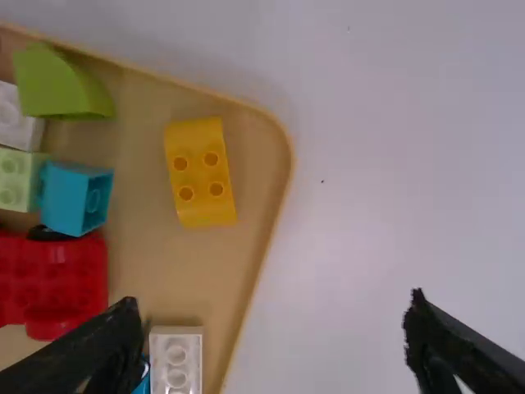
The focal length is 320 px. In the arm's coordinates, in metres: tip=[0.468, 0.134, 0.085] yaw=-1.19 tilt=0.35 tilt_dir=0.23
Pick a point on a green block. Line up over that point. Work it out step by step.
Green block: at (55, 88)
Spot straight below the gripper: (262, 237)
Gap right in the picture ≈ -0.098 m
Gap up in the picture ≈ 0.082 m
Picture right, in the arm's axes = (cos(yaw), sin(yaw)) = (cos(-1.19), sin(-1.19)) = (0.372, -0.928)
Picture up, in the arm's axes = (-sin(yaw), cos(yaw)) = (0.928, 0.372)
Move = gap right × picture right + gap up × picture up = -0.098 × (0.372, -0.928) + 0.082 × (0.928, 0.372) = (0.040, 0.121) m
Goal = tip + move = (0.468, 0.134) + (0.040, 0.121) = (0.508, 0.255) m
Length of the move = √(0.040² + 0.121²) = 0.127 m
Lined up to begin with (within 0.02 m)? 0.127 ≥ 0.02, so no
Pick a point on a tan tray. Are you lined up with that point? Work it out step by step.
Tan tray: at (190, 277)
Spot straight below the gripper: (262, 237)
Gap right in the picture ≈ -0.046 m
Gap up in the picture ≈ -0.025 m
Picture right, in the arm's axes = (cos(yaw), sin(yaw)) = (cos(-1.19), sin(-1.19)) = (0.372, -0.928)
Picture up, in the arm's axes = (-sin(yaw), cos(yaw)) = (0.928, 0.372)
Move = gap right × picture right + gap up × picture up = -0.046 × (0.372, -0.928) + (-0.025) × (0.928, 0.372) = (-0.040, 0.033) m
Goal = tip + move = (0.468, 0.134) + (-0.040, 0.033) = (0.428, 0.167) m
Length of the move = √((-0.040)² + 0.033²) = 0.052 m
Lined up (within 0.02 m)? 0.052 ≥ 0.02, so no
